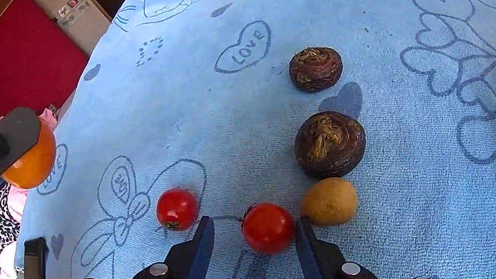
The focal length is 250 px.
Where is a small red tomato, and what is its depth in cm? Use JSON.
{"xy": [267, 225], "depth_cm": 11.8}
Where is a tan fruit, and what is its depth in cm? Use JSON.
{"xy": [329, 203], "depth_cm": 11.2}
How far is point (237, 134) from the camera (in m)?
0.18
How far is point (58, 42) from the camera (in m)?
2.10
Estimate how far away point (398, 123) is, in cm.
13.1
